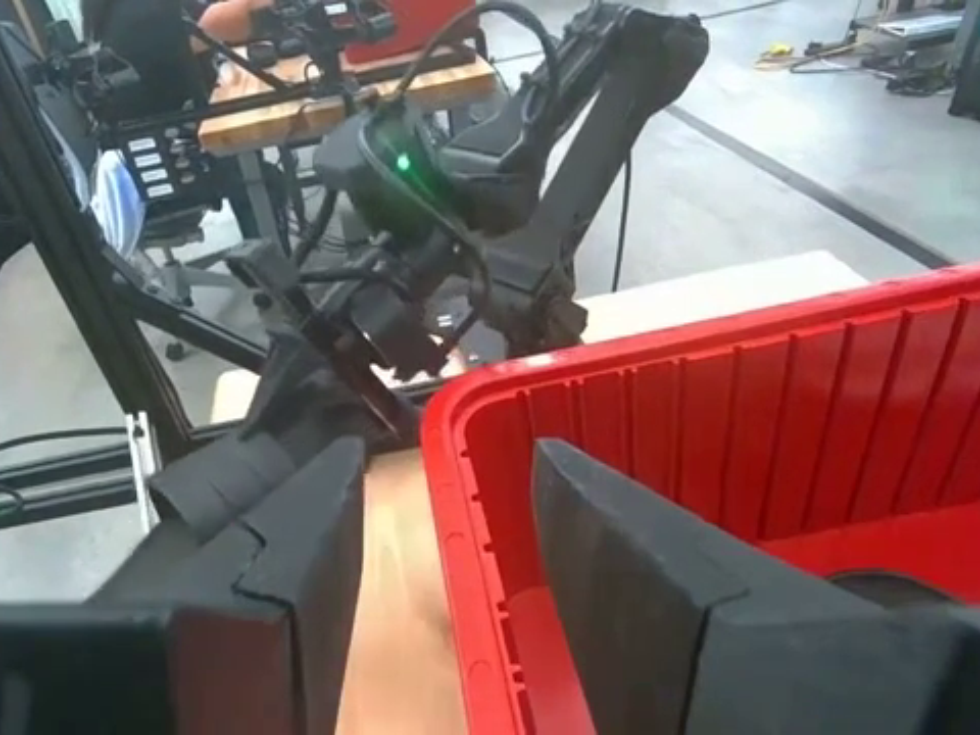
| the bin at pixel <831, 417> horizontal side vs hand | right |
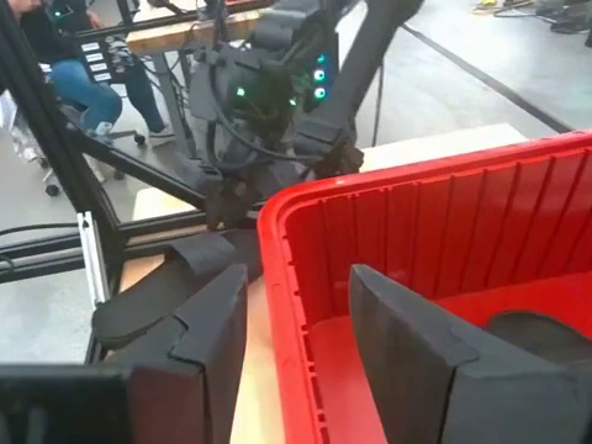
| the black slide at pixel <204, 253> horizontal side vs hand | left |
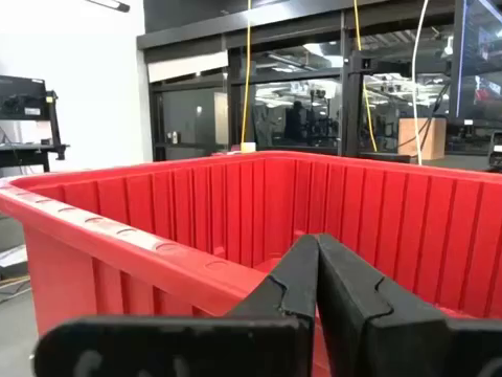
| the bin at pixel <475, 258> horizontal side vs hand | right |
